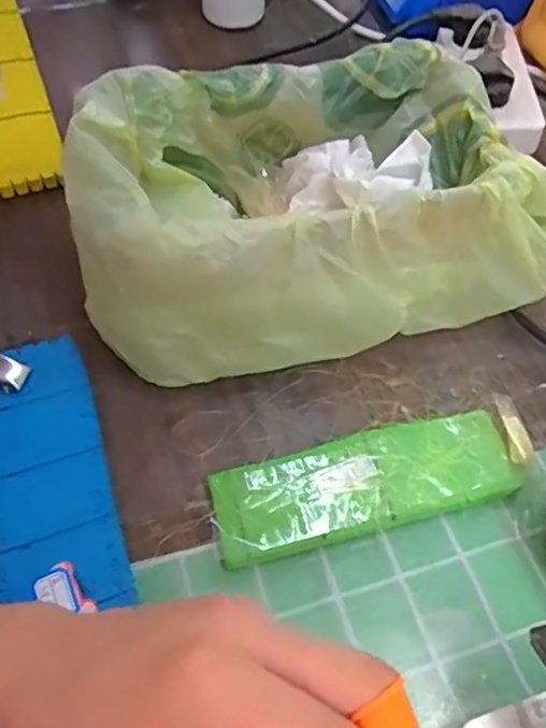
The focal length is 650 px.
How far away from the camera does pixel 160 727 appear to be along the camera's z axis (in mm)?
184

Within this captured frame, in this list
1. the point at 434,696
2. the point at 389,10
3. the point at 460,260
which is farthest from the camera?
the point at 389,10

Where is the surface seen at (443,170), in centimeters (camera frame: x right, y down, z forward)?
(11.5, -12.9, 43.7)

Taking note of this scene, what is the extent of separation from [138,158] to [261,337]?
0.132 m

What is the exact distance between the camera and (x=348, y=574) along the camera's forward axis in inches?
13.82

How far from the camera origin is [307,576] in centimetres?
34.8

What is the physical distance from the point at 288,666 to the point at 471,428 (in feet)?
0.792

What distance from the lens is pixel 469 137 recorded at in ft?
1.364

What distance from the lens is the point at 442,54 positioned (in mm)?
431

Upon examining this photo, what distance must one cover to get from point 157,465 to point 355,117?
0.269 m

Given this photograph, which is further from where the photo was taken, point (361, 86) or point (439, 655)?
point (361, 86)

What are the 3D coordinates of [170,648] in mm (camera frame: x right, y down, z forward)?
(-30, 84, 188)

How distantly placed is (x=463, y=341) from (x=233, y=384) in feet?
0.534

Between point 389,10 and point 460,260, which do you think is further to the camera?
point 389,10

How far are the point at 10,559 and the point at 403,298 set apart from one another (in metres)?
0.265

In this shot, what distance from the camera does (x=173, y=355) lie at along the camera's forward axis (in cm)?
39.6

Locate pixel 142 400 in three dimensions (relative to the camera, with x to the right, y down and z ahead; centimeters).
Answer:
(-8.3, 2.4, 41.6)

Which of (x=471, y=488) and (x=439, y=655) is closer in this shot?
(x=439, y=655)

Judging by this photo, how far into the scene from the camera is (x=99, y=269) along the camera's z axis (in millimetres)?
397

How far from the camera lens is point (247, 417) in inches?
16.10

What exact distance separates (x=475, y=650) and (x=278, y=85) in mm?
353

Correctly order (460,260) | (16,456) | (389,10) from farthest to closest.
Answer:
(389,10) > (460,260) > (16,456)

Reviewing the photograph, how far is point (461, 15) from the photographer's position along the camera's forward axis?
57.6 centimetres
